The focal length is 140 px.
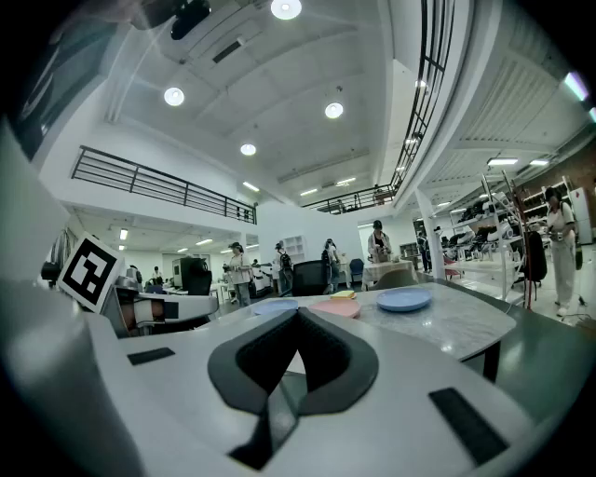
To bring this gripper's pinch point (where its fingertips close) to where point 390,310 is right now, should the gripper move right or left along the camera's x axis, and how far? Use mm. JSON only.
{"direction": "right", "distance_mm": 364}

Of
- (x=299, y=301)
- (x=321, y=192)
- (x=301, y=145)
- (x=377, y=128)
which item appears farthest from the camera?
(x=321, y=192)

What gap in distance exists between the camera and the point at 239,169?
5281mm

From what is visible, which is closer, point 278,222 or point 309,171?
point 278,222

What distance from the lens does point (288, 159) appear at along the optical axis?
6085 mm

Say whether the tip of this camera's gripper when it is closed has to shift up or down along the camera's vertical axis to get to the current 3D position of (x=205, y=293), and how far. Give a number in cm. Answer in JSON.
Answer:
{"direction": "down", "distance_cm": 46.1}

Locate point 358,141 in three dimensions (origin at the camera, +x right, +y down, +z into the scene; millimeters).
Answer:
(2657, -4367, 5216)

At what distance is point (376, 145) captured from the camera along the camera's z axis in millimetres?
5019

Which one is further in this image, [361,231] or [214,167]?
[361,231]

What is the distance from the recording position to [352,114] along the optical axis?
12.650 feet

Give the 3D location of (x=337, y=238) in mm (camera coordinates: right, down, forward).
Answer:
(1240, -52, 4429)

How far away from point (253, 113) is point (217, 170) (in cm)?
242.7

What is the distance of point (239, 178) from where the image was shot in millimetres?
5583

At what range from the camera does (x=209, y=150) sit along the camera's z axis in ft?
13.214

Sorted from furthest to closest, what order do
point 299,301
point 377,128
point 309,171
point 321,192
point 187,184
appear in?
point 321,192 > point 309,171 > point 377,128 > point 187,184 > point 299,301

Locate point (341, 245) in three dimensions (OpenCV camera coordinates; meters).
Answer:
(1.343, 0.185, 4.356)

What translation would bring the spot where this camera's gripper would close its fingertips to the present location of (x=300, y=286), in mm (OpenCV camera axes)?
(24, 541, 1626)

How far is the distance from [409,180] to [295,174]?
5652mm

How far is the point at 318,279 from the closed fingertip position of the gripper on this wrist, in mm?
1649

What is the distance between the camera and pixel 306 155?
234.22 inches

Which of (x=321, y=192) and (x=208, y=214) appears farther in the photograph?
(x=321, y=192)

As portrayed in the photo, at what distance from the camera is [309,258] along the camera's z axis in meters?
4.601

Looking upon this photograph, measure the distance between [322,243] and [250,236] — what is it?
284.6cm

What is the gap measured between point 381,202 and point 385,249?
4108 mm

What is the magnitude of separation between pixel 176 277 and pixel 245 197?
6178 mm

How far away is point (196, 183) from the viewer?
3698mm

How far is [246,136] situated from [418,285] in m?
6.195
